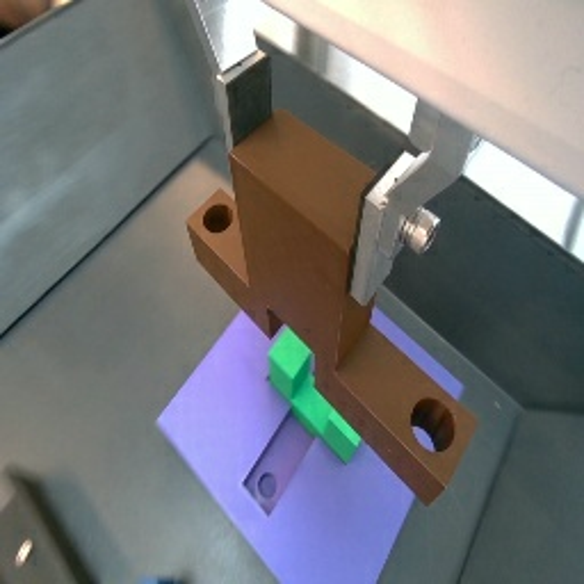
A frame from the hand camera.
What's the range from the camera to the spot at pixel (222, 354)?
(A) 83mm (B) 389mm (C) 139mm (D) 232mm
B
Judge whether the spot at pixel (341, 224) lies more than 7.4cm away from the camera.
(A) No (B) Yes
B
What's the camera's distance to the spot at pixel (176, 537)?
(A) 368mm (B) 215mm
A
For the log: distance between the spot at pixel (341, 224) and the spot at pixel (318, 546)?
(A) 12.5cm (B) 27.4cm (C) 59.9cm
B
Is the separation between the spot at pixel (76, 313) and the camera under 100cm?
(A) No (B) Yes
B
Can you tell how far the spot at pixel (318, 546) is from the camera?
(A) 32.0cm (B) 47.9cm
A
